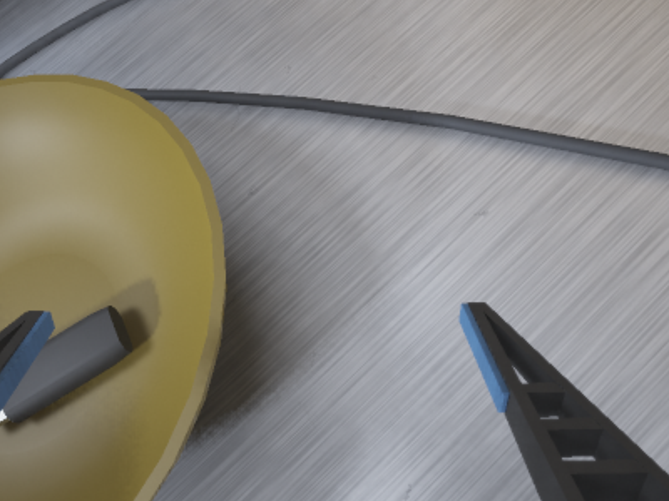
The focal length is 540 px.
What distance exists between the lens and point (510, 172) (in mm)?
167

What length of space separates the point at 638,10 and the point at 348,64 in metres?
0.096

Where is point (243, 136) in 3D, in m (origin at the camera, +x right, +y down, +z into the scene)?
(-0.033, -0.042, 0.192)

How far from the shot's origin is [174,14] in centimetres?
22.6

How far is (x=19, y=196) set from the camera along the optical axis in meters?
0.187

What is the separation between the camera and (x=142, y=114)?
15.4 cm

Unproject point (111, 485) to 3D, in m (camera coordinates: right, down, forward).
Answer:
(-0.058, 0.061, 0.138)

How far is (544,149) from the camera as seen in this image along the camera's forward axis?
0.168m

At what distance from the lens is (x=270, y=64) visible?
20.4 centimetres

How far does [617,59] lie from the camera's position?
6.94 inches

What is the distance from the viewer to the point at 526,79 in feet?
0.590
